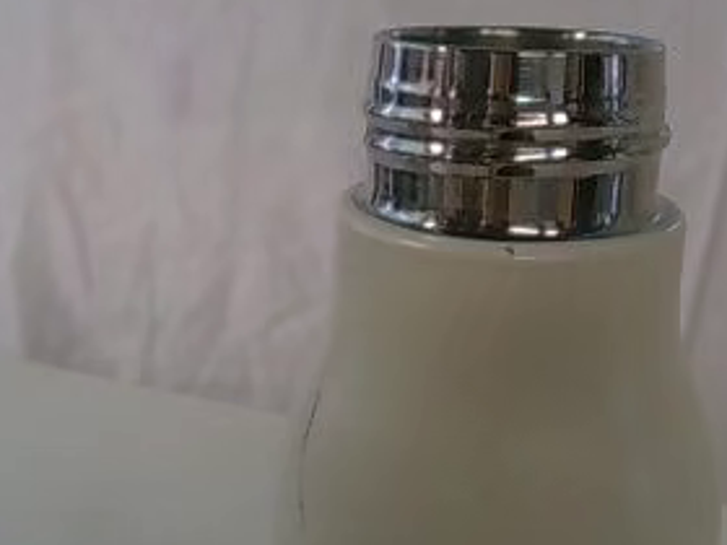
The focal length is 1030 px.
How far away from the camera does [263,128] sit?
58.5 centimetres

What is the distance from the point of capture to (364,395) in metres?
0.13

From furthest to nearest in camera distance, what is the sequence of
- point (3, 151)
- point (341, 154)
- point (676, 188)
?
point (3, 151) → point (341, 154) → point (676, 188)

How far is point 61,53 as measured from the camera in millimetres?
632

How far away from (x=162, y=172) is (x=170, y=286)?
2.82 inches

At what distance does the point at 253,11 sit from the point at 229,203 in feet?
0.36

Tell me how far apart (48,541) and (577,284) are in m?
0.37

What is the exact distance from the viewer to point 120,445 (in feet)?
1.72

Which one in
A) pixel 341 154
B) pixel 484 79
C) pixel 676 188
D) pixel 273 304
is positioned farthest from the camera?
pixel 273 304

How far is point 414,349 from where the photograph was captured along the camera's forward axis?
0.12 meters

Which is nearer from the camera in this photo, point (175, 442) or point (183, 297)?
point (175, 442)

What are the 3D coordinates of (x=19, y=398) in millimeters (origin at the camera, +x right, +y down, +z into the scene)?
(-192, 72, 586)

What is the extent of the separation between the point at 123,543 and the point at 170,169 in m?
0.26

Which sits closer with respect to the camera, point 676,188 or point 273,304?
point 676,188

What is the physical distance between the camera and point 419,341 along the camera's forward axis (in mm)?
120

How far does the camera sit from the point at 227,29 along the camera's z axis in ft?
1.90

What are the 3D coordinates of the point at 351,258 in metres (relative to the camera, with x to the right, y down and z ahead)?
(-0.001, -0.002, 0.127)

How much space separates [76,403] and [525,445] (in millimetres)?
493

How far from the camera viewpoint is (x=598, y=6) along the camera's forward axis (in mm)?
486

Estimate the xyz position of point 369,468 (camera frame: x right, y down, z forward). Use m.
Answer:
(0.001, 0.025, 0.127)

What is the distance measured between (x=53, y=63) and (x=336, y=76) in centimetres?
19.1

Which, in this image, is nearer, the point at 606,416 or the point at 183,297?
the point at 606,416

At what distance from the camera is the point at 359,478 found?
5.06 inches
